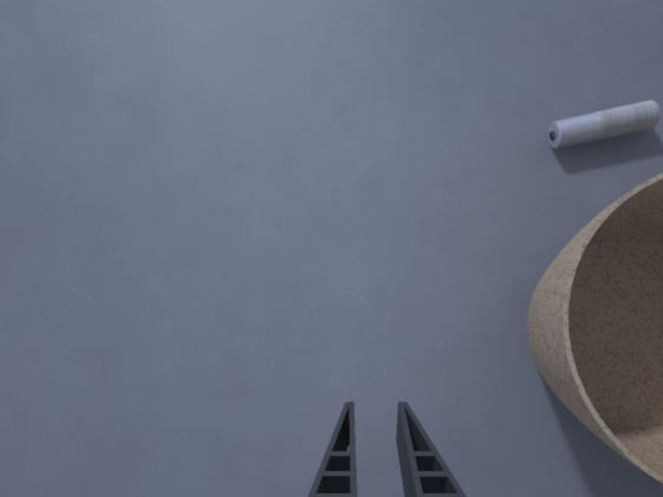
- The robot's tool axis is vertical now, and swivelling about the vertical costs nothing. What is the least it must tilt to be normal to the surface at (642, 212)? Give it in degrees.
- ~80°
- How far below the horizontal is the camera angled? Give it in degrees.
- ~76°
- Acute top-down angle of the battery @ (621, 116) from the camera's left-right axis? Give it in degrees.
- ~10°
